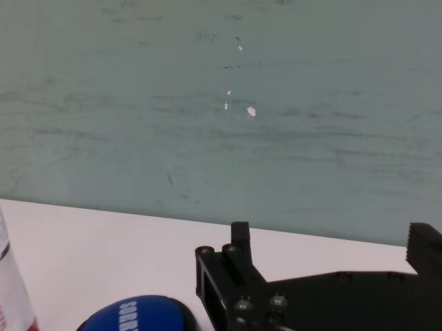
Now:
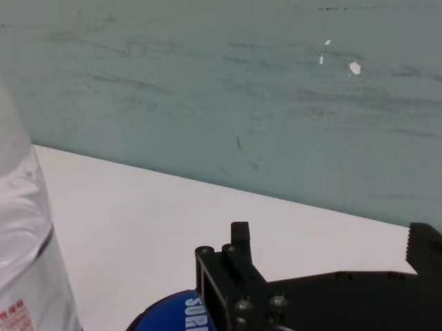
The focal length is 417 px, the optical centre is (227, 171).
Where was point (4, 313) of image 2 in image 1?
out of view
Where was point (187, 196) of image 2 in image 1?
[128, 228]
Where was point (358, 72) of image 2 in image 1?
[254, 114]
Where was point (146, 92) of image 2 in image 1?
[86, 141]
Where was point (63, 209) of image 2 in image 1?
[15, 251]
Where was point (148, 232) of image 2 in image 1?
[92, 263]
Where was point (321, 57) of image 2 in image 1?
[225, 104]
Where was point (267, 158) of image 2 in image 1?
[195, 189]
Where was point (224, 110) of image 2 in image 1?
[155, 151]
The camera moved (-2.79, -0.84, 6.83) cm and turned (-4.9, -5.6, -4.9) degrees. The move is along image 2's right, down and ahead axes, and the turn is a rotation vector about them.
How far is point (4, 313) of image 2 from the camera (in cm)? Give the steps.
In image 1: out of view, so can't triangulate
Depth ≈ 9.8 cm
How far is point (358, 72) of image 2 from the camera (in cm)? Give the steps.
In image 1: (254, 114)
Lens distortion: small
Without the rotation = (254, 114) rotated by (4.9, 5.6, 4.9) degrees = (303, 81)
Parallax in x = 303 - 358 = -55 px
Pixels from centre = 303 - 227 = 76 px
Depth = (focal length × move right - pixels from centre × move ahead) / parallax = (417 × (-2.79) - 76 × 6.83) / (-55) = (-1163.43 - 519.08) / (-55) = -1682.51 / (-55) = 30.6 cm
